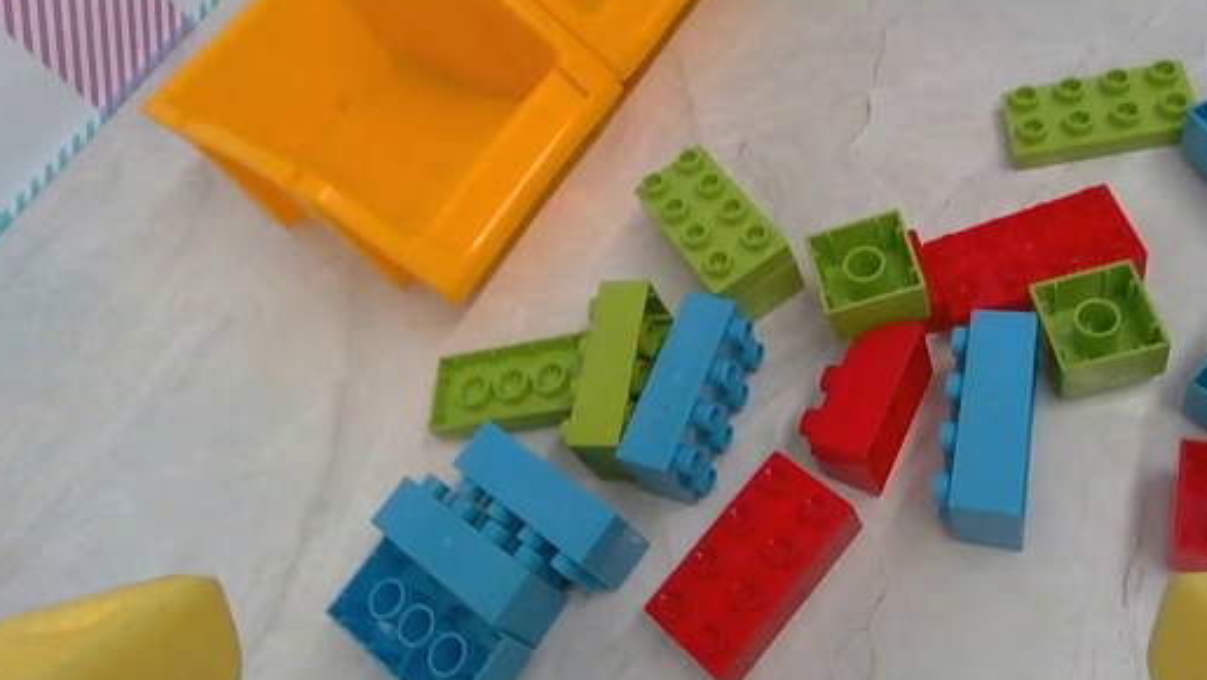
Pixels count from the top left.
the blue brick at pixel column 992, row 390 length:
6.7cm.
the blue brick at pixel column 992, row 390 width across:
2.4cm.
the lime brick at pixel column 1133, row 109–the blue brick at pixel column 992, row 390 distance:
13.2cm.
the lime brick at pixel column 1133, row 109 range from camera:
32.7cm.
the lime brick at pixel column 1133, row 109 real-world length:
6.2cm.
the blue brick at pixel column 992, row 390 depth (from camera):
26.6cm.
